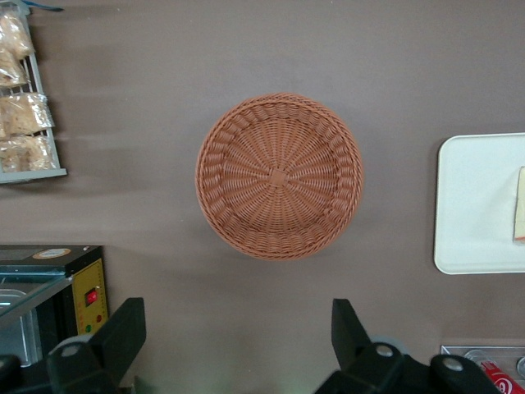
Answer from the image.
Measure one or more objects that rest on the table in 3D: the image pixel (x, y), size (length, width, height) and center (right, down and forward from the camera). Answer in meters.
- brown wicker basket: [279, 176], [0.283, 0.280, 0.058], [0.029, -0.033, 0.582] m

